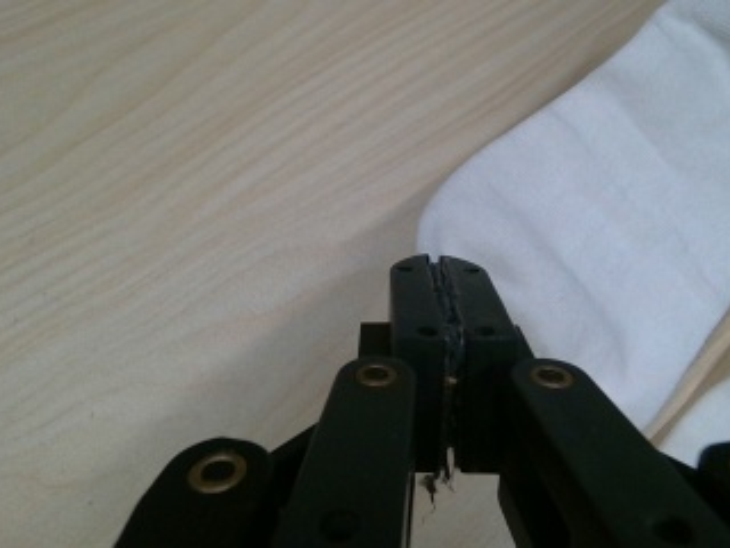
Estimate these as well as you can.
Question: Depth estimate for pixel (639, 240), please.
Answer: Maybe 16.6 centimetres.

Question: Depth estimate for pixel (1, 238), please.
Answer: Maybe 16.6 centimetres.

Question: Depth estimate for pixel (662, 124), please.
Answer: Maybe 18.7 centimetres.

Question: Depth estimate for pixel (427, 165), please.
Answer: Maybe 18.2 centimetres.

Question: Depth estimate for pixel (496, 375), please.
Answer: Maybe 7.8 centimetres.

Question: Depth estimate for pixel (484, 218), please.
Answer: Maybe 16.3 centimetres.

